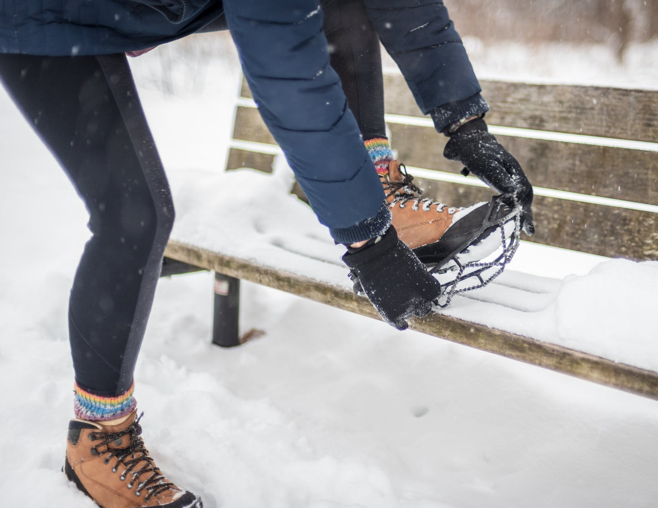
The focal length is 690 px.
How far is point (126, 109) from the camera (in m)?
0.87
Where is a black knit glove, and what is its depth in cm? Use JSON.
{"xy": [491, 166], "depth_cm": 99.4}
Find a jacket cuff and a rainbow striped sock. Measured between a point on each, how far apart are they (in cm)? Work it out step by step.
Jacket cuff: pixel (364, 228), depth ≈ 84.9 cm
Rainbow striped sock: pixel (103, 404), depth ≈ 93.0 cm
Offset across the image ≈ 41.9 cm
Depth offset = 93.0 − 84.9 = 8.1 cm
Distance = √(offset across the image² + depth offset²) = √(41.9² + 8.1²) = 42.7 cm
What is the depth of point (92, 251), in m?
0.89
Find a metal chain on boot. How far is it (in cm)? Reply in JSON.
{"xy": [485, 265], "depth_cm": 96.6}
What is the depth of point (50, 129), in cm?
86.4
